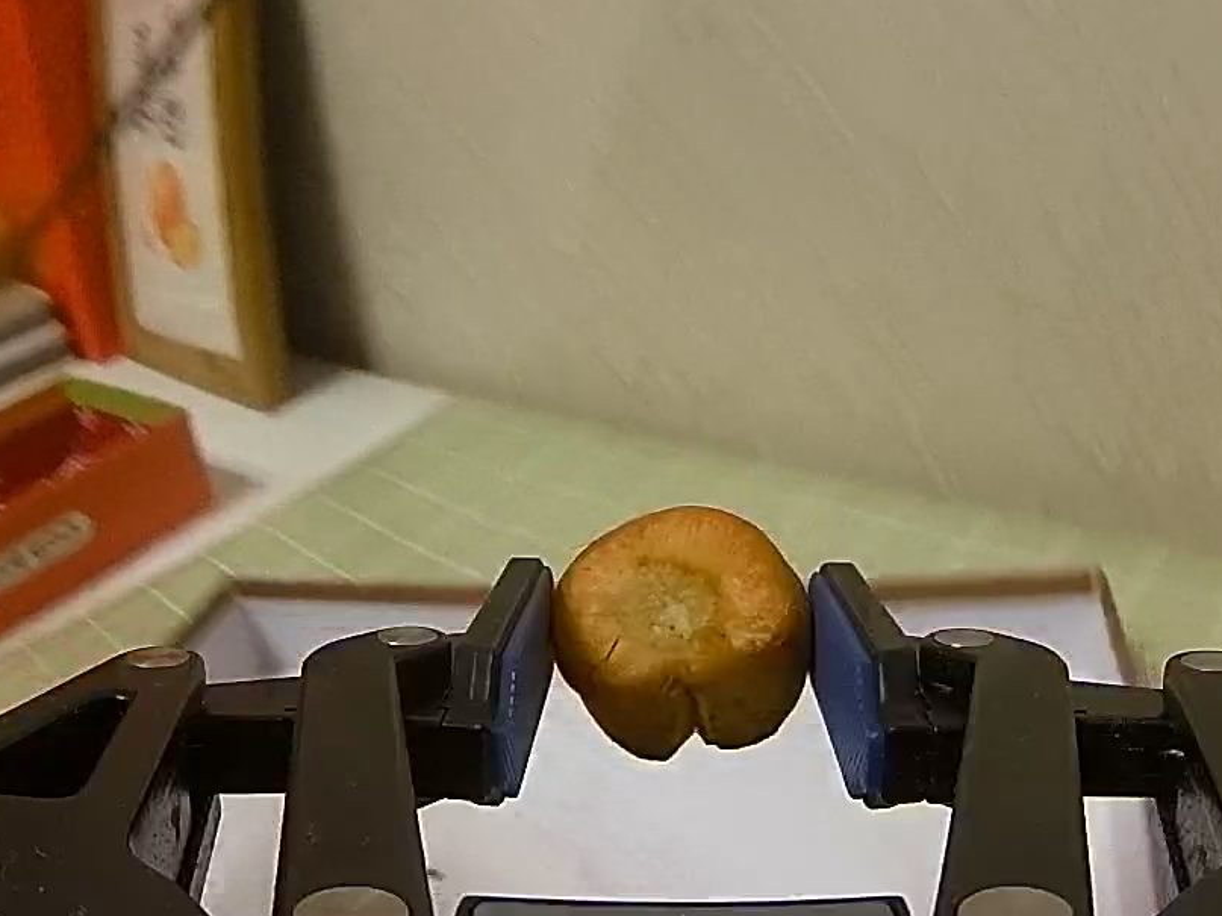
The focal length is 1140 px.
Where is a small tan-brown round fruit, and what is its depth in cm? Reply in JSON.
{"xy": [680, 627], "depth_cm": 12.8}
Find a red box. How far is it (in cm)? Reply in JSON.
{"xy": [74, 476], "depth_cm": 50.4}
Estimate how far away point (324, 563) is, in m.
0.499
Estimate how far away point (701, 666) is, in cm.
12.6
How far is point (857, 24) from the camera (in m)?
0.454
